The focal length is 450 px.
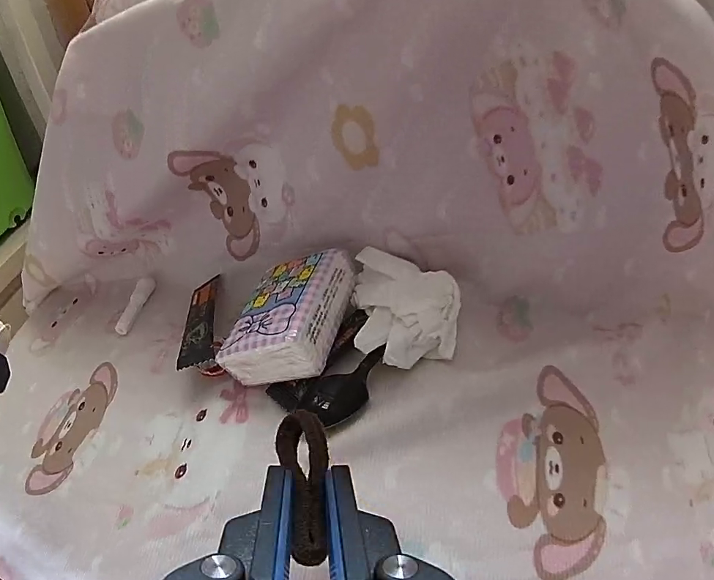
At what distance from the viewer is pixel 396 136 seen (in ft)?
0.70

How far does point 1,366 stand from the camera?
0.14m

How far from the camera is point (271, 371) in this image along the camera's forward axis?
0.692ft

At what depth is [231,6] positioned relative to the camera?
188 mm

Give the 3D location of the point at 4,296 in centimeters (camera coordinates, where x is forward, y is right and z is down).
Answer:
(39.1, -39.0, -0.9)

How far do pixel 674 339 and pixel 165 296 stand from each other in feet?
1.08

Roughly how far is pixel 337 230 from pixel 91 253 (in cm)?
17.3

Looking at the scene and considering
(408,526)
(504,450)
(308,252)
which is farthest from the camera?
(308,252)

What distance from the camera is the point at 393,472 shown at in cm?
17.8

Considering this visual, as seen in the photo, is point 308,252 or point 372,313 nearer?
point 372,313

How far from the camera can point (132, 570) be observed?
0.15 meters

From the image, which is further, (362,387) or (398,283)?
(398,283)

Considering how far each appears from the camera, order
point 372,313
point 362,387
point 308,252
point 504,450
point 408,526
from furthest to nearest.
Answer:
point 308,252
point 372,313
point 362,387
point 504,450
point 408,526

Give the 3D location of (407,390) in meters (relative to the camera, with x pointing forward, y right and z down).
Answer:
(0.209, 0.024, 0.047)

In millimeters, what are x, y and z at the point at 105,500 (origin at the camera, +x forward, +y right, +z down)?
(179, -124, 101)

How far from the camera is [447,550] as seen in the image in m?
0.15

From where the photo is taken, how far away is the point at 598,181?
19.0 centimetres

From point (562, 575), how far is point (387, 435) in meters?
0.10

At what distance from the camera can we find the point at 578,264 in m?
0.22

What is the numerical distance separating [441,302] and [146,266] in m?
0.23

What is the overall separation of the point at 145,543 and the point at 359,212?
20.0 centimetres

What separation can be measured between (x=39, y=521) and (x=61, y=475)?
30mm

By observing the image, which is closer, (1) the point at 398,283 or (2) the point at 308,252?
(1) the point at 398,283
